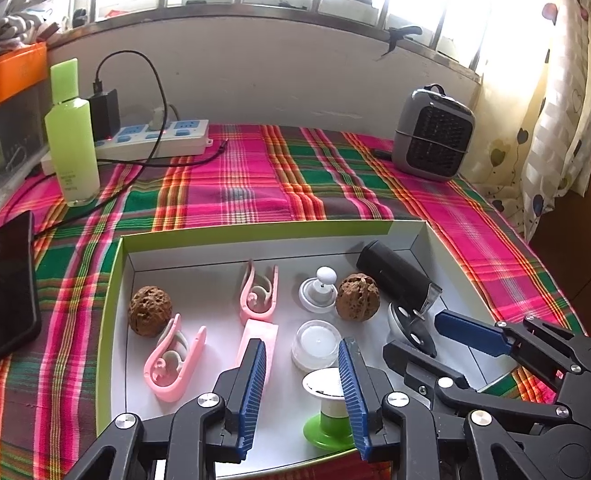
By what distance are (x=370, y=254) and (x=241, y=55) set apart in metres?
0.443

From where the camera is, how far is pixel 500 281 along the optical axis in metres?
0.243

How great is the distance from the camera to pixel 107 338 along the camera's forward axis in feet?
0.372

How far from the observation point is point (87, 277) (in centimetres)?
17.0

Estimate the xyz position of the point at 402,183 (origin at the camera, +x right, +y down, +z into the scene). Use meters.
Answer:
(0.146, -0.081, 0.365)

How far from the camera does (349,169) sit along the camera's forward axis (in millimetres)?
362

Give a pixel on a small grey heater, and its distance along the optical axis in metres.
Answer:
(434, 134), 0.343 metres

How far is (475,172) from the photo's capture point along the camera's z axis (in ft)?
1.947

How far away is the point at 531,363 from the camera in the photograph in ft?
0.354

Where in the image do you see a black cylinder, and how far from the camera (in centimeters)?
[397,271], 18.5 centimeters

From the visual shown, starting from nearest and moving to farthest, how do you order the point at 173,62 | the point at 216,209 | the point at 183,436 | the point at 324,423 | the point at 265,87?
the point at 183,436, the point at 324,423, the point at 216,209, the point at 173,62, the point at 265,87

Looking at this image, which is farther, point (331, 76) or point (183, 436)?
point (331, 76)

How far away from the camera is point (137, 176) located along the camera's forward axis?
0.270 metres

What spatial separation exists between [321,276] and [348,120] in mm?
487

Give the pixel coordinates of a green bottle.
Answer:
[71,134]

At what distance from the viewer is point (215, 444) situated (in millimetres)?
59

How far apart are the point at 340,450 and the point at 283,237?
0.141 m

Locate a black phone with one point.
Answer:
(7, 286)

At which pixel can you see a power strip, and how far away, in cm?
[156,141], 30.6 cm

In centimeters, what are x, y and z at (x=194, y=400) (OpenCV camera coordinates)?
(-3.1, 4.8, 7.1)

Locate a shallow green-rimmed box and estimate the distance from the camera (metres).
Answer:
[256, 232], 0.189 metres

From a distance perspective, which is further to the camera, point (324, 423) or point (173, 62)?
point (173, 62)

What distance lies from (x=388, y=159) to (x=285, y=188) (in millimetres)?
213
